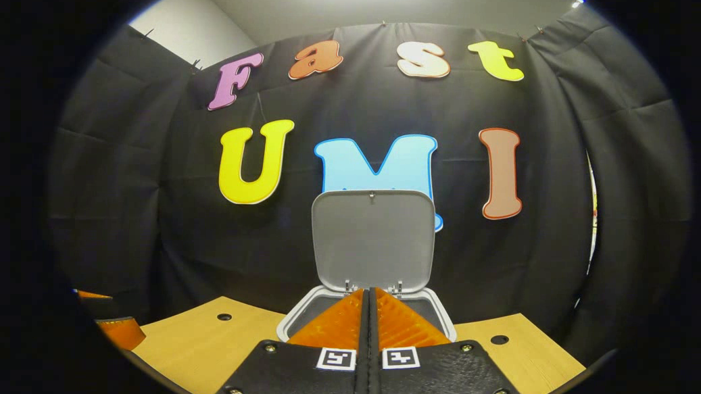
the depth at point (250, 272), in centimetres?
Approx. 65.2cm
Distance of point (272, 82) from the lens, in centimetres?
Approx. 67.4cm
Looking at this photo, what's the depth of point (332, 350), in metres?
Approx. 0.066m
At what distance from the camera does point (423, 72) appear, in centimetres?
Approx. 55.2cm
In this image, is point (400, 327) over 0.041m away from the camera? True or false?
True
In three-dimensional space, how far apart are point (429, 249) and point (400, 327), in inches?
Approx. 9.7in
